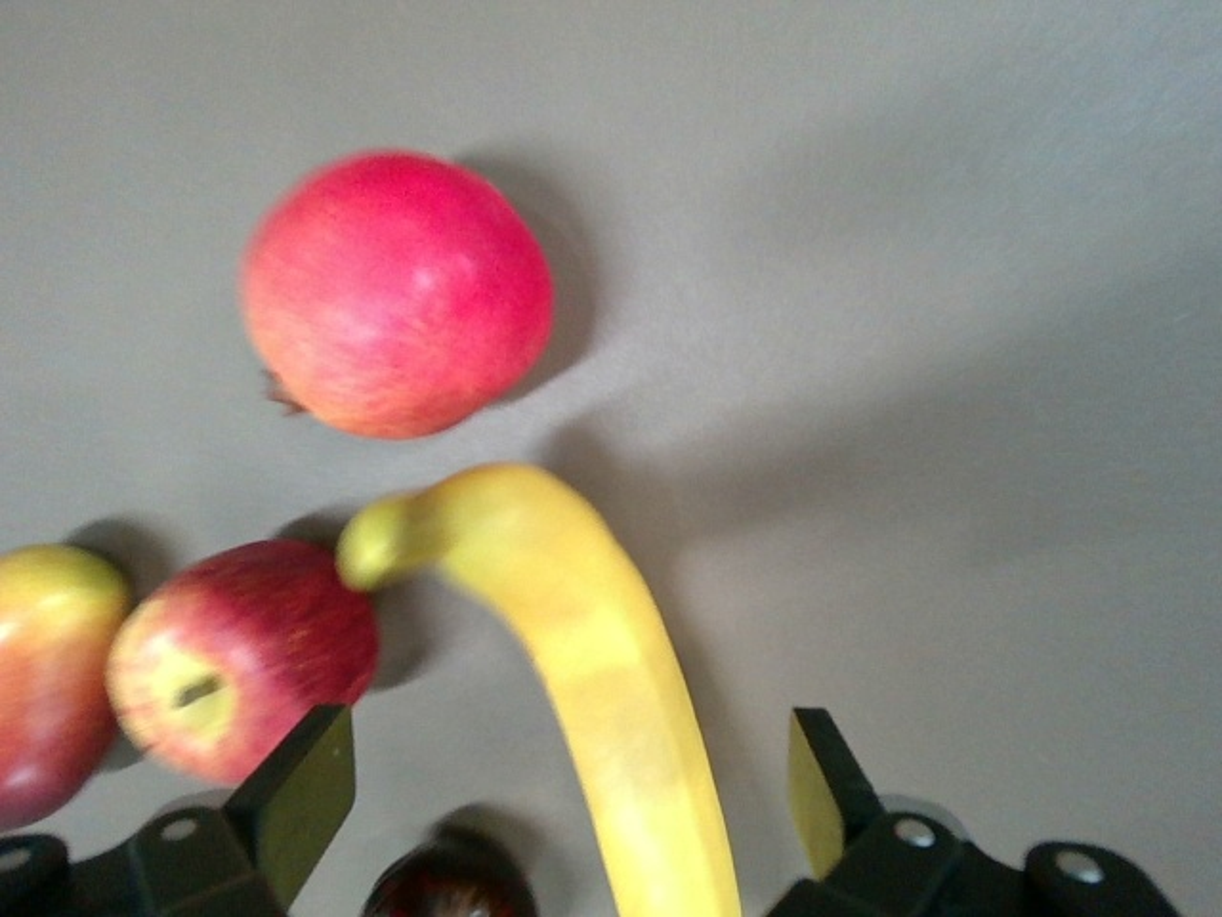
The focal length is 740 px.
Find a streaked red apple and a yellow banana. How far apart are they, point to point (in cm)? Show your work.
Streaked red apple: pixel (239, 652), depth ≈ 20.8 cm
Yellow banana: pixel (594, 652), depth ≈ 20.6 cm
Gap in the image plane ≈ 10.1 cm
Depth gap = 20.8 - 20.6 = 0.2 cm
Straight-line distance = sqrt(gap in the image plane^2 + depth gap^2) = sqrt(10.1^2 + 0.2^2) = 10.1 cm
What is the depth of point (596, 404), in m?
0.236
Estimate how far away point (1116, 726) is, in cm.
22.6
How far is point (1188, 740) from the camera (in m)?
0.222
